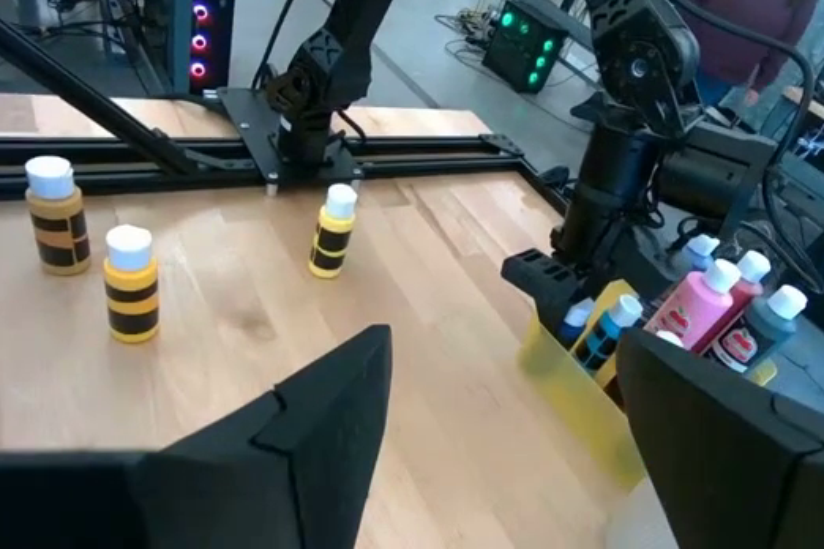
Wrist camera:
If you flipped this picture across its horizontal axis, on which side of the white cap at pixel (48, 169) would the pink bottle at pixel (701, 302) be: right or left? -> right
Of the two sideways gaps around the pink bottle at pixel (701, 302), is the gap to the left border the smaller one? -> no
